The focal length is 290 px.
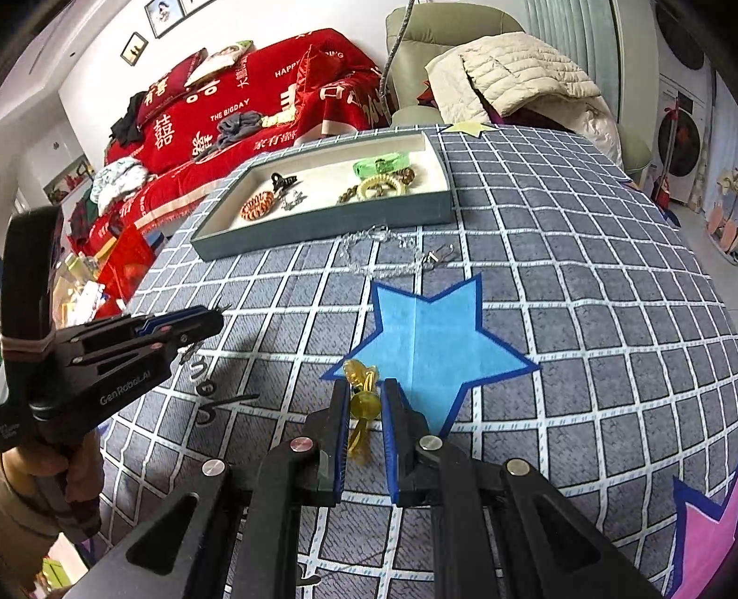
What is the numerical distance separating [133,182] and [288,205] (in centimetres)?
212.5

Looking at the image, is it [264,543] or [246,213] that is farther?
[246,213]

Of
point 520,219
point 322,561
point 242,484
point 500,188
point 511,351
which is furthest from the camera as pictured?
point 500,188

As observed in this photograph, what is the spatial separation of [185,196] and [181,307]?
131.6cm

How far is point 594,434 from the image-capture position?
0.379ft

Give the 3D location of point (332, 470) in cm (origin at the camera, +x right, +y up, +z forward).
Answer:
(-0.9, -4.3, 6.4)

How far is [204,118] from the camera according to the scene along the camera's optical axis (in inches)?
54.96

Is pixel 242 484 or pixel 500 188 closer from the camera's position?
pixel 242 484

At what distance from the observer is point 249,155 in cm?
107.4

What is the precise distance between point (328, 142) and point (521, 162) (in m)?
0.37

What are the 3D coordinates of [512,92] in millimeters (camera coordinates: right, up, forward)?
(348, 507, 499)

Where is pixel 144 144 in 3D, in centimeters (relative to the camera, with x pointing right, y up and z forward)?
(-175.9, 127.2, 151.5)

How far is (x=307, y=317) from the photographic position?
21.8 centimetres

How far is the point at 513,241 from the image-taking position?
23.1cm

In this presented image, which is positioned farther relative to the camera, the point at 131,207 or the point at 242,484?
the point at 131,207

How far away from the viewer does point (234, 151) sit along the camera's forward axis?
1.10m

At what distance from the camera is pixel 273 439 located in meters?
0.16

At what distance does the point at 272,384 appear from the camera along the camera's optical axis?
0.18 meters

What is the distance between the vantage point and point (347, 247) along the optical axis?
0.27 metres

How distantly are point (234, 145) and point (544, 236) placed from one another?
139.8 cm

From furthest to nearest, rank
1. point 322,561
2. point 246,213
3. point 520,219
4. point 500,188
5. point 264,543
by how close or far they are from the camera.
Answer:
point 246,213 → point 500,188 → point 520,219 → point 322,561 → point 264,543

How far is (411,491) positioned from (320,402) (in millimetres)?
120

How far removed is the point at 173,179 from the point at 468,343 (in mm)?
1692
